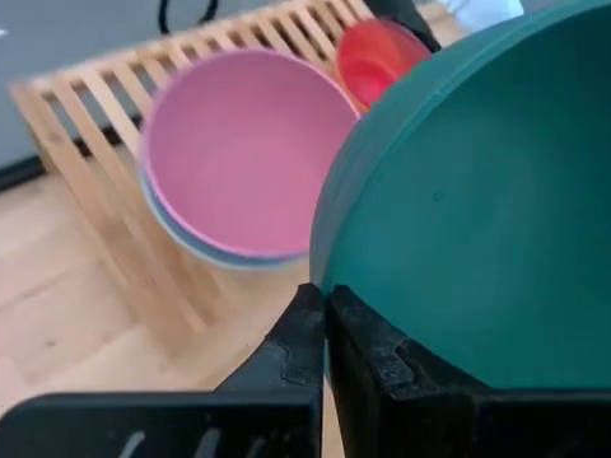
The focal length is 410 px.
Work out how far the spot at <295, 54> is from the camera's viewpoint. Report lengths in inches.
It's about 17.8 in away.
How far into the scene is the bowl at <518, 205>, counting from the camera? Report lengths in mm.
Depth: 166 mm.
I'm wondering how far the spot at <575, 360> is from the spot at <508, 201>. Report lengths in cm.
Estimated: 6.6 cm.
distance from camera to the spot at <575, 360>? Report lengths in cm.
It's roughly 16.0 cm from the lens.
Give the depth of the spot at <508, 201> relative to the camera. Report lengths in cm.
Somewhere near 16.6 cm.
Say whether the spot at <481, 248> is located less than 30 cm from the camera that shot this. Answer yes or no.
yes
